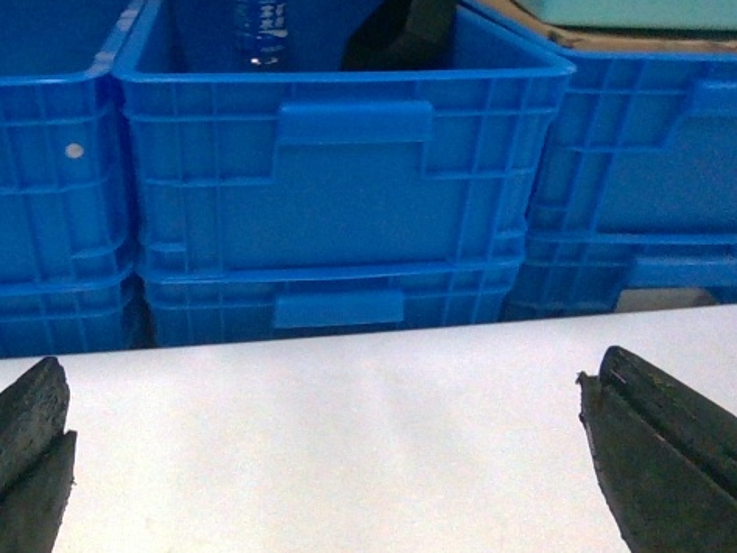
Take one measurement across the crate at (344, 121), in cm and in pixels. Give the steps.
Physical size ≈ 29.2 cm
Opposite edges: (132, 130), (552, 114)
Apparent size = √((552 - 132)² + (130 - 114)²) = 420 px
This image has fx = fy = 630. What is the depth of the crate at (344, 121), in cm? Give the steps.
Depth = focal length · physical size / apparent size = 630 · 29.2 / 420 = 43.8 cm
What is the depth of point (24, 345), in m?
0.49
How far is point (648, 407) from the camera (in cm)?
8.5
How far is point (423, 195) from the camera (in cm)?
46.4
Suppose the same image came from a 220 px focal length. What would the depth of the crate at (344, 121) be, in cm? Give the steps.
Depth = focal length · physical size / apparent size = 220 · 29.2 / 420 = 15.3 cm
